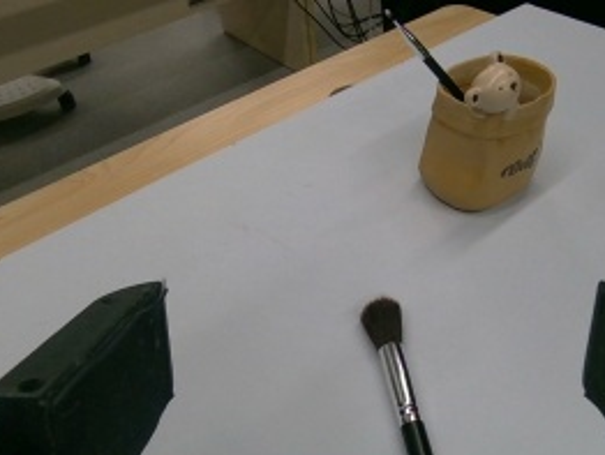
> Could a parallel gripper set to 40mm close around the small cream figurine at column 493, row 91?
Yes.
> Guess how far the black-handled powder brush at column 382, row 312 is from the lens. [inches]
11.1in.
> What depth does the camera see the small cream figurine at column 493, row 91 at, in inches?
11.0in.
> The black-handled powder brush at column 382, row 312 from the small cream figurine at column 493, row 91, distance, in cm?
13.9cm.
